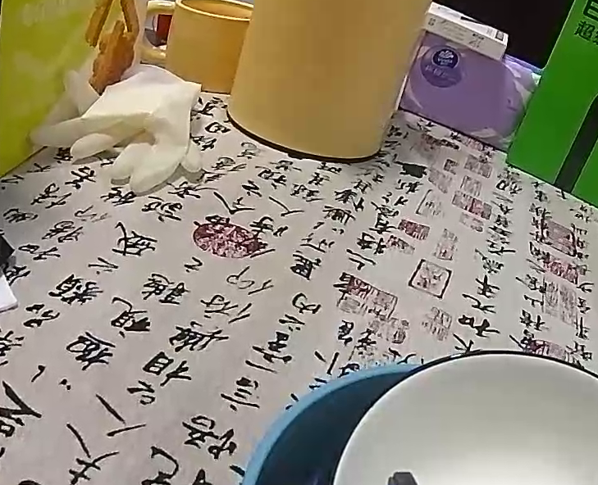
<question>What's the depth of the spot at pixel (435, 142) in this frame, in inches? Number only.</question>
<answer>23.7</answer>
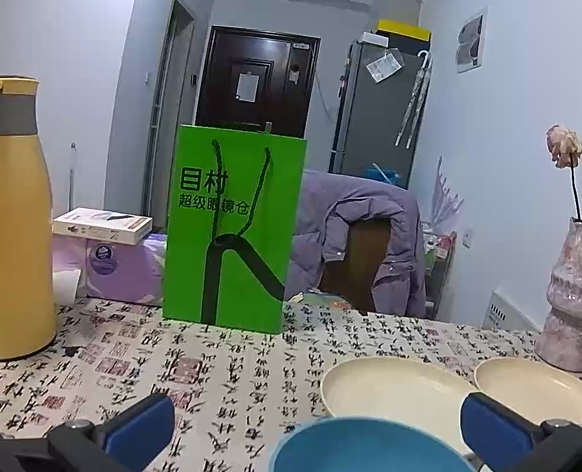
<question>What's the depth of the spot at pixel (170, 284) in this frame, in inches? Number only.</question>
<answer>24.4</answer>
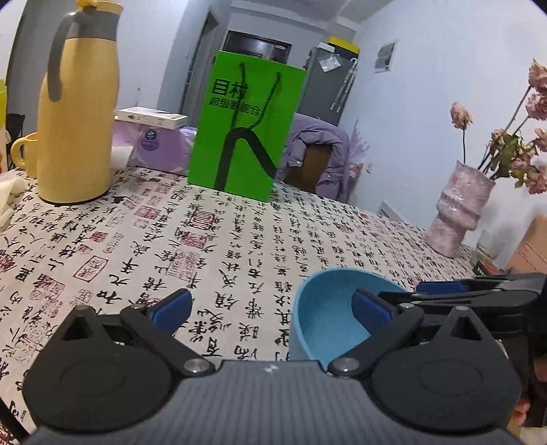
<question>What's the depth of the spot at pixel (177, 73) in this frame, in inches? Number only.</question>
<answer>97.3</answer>
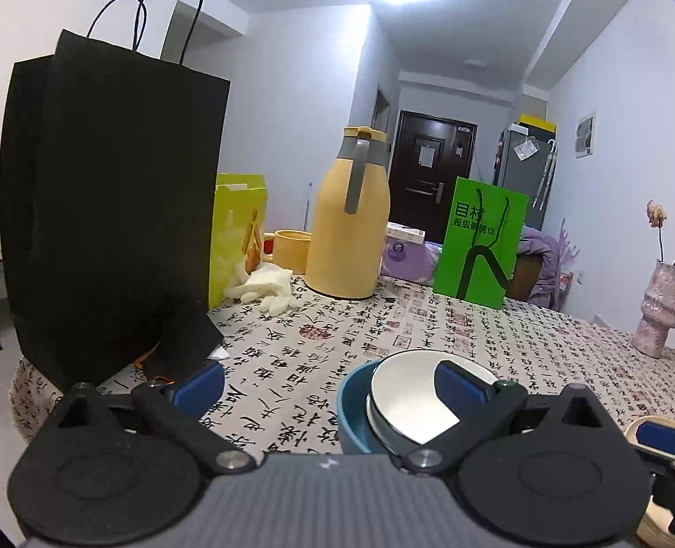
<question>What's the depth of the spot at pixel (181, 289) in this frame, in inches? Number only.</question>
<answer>15.1</answer>
